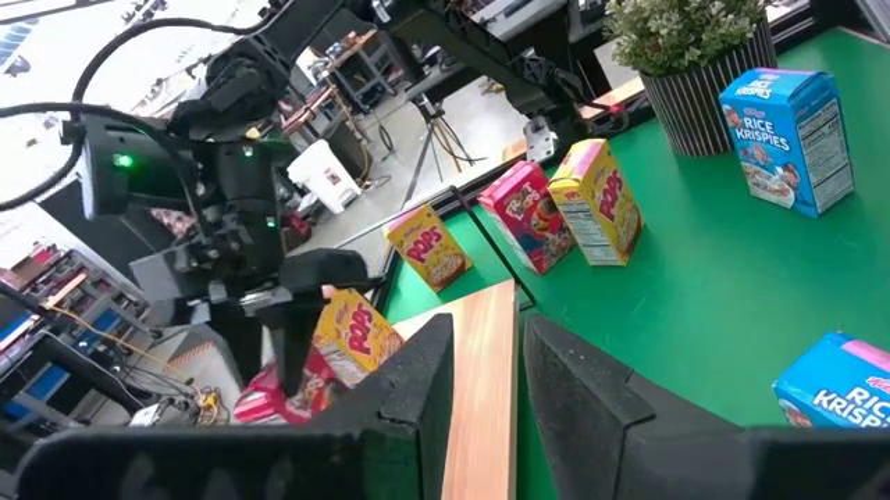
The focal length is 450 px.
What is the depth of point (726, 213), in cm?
46.1
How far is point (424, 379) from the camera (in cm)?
7.2
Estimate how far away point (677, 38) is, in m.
0.46
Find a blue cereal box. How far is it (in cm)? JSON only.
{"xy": [780, 103], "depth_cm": 34.8}
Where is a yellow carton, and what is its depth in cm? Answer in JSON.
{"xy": [588, 188], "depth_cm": 44.7}
